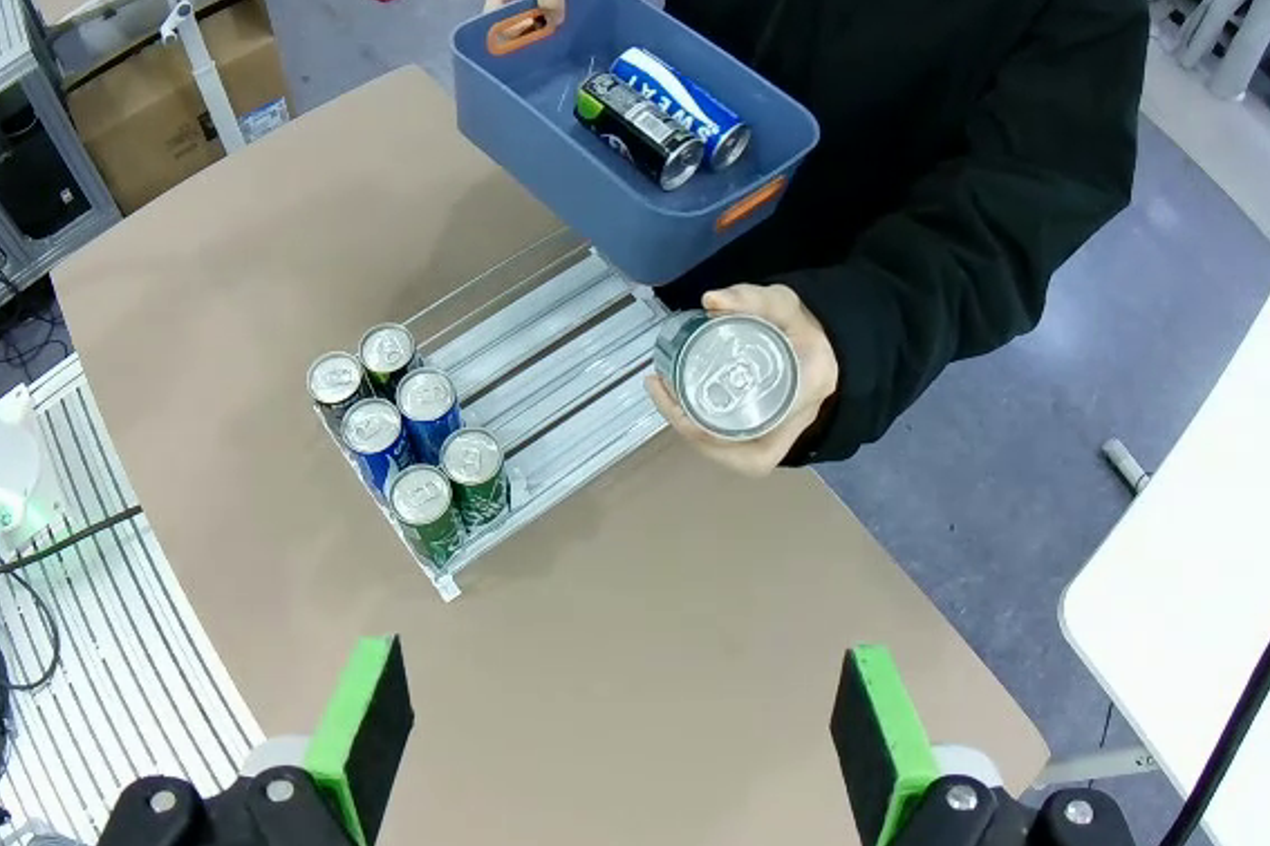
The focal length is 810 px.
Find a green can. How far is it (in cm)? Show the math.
Location: (422, 504)
Endpoints: (399, 524), (453, 509)
Apparent size = √((453 - 399)² + (524 - 509)²) = 56 px
True size ≈ 4.6 cm
Distance = focal length × true size / apparent size = 810 × 4.6 / 56 = 66.5 cm
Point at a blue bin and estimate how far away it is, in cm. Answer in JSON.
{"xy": [556, 57], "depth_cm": 69.6}
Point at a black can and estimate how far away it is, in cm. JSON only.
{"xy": [626, 119], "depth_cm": 62.8}
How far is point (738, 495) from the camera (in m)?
0.803
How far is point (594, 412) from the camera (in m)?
0.827
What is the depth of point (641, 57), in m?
0.649
